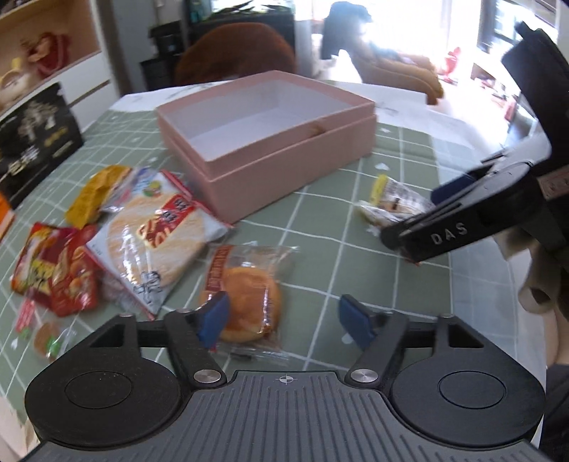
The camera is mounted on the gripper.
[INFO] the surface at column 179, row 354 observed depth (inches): 2.7
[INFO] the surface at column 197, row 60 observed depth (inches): 35.3
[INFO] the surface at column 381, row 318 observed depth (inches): 3.8
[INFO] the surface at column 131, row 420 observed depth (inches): 1.5
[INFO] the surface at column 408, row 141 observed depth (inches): 12.6
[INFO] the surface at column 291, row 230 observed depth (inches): 8.9
